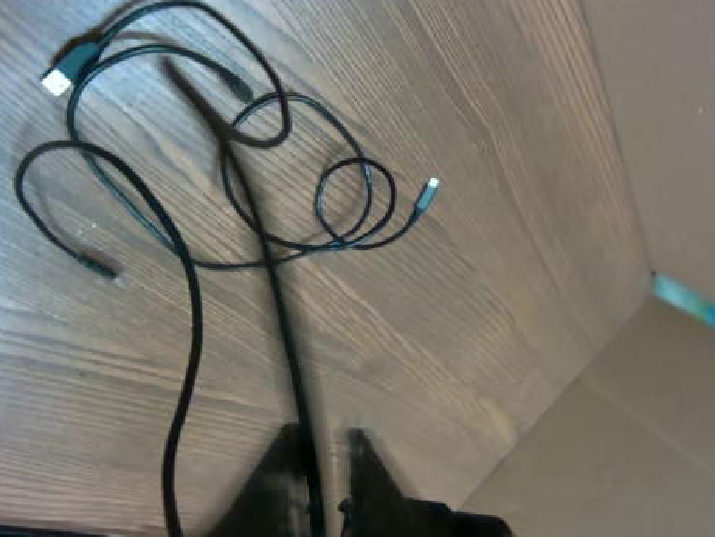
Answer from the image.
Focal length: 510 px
The z-distance from the camera to the surface at [511, 160] is 59 cm.
Seen from the camera, of the surface at [118, 458] and the surface at [621, 134] the further one is the surface at [621, 134].
The surface at [112, 498] appears at a camera distance of 50 cm.
The camera's distance to the surface at [458, 148] comes out to 53 cm.
The camera sees the surface at [577, 433] at a depth of 96 cm.
From where the picture was taken, the surface at [419, 412] is about 74 cm away.
